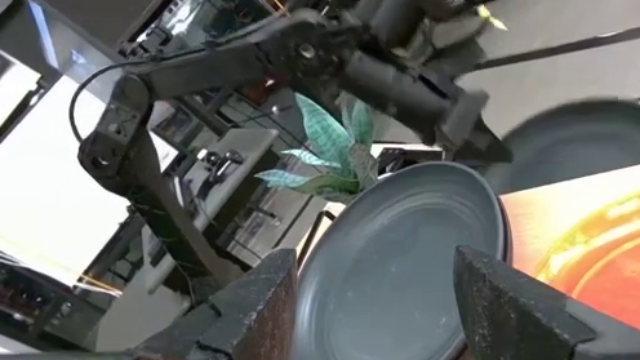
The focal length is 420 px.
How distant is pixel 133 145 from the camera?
46.8cm

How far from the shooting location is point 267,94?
3.408 metres

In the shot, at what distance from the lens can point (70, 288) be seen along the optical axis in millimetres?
3055

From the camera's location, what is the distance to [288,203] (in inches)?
128.20

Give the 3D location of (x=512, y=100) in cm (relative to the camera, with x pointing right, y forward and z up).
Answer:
(98.4, 209.7, 40.7)

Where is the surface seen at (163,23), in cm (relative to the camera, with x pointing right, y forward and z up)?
(-117.2, 321.5, 117.1)

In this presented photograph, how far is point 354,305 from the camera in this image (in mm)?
312

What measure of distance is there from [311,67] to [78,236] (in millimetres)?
3074

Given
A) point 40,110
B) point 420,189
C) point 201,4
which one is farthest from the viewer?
point 201,4

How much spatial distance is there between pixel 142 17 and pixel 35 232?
5.558 feet

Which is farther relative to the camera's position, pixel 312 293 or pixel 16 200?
pixel 16 200

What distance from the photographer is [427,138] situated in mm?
441

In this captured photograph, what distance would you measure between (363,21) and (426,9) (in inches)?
2.42

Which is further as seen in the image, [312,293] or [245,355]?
[312,293]

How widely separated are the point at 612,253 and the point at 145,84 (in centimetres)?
42.5

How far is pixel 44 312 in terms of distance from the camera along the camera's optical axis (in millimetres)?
3114

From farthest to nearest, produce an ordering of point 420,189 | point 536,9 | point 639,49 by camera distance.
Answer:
1. point 536,9
2. point 639,49
3. point 420,189

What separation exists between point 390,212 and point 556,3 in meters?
2.602

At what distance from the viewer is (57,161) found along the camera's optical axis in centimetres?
288.9

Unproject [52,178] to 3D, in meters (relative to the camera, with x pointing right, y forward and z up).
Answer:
(-1.802, 2.883, 0.007)

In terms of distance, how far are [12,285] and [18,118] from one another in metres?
1.189

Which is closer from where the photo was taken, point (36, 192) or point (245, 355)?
point (245, 355)

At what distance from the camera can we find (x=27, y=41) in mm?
2910
